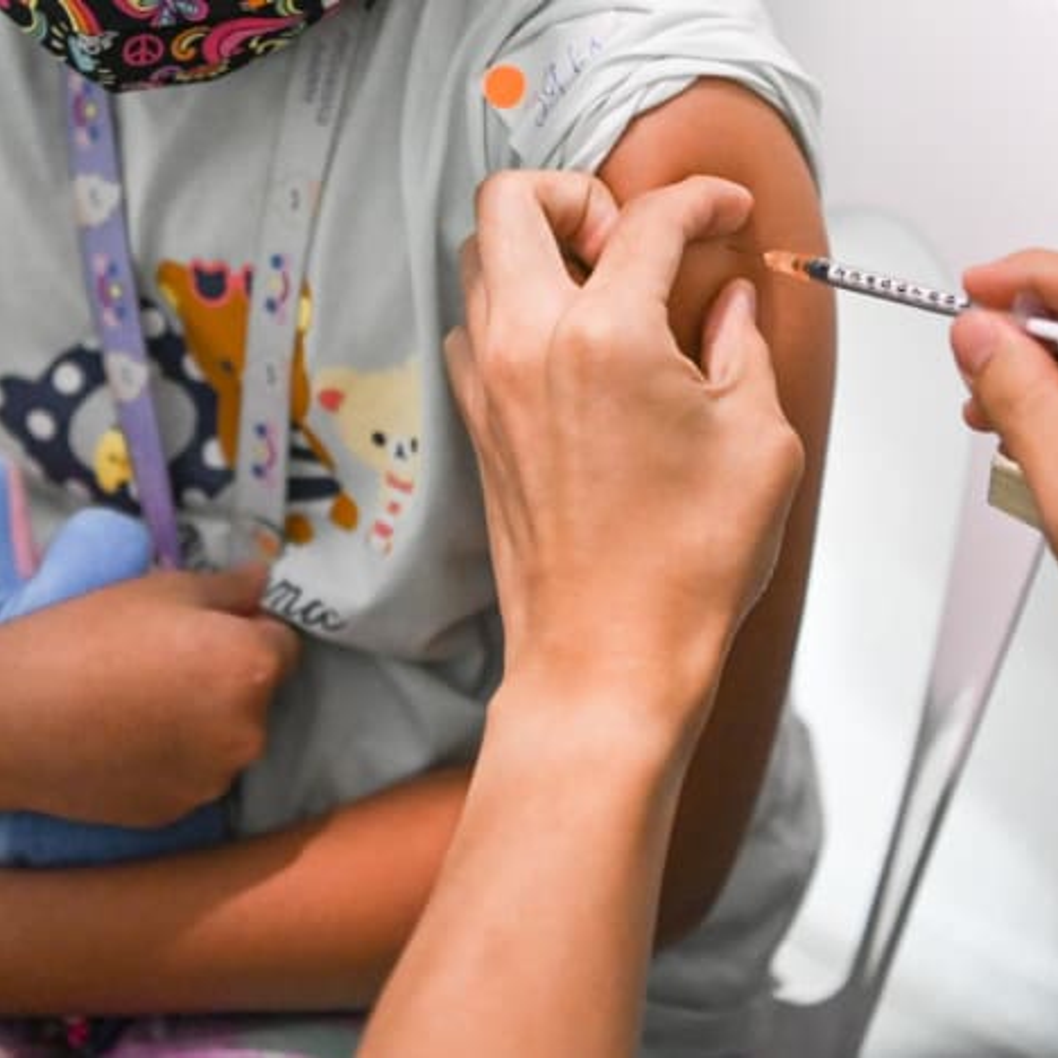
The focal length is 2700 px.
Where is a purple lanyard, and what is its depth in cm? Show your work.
Location: (265, 313)
Opposite edges: (166, 566), (328, 19)
Apparent size = √((328 − 166)² + (566 − 19)²) = 570 px
Real size ≈ 18.1 cm
Depth = focal length × real size ÷ apparent size = 2700 × 18.1 ÷ 570 = 85.7 cm
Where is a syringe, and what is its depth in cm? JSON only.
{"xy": [928, 297], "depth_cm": 73.6}
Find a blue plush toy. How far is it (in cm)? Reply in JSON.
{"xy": [7, 586], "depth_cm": 90.1}
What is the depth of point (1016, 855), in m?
1.131
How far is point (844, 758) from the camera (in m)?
1.010
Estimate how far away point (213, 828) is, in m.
0.889
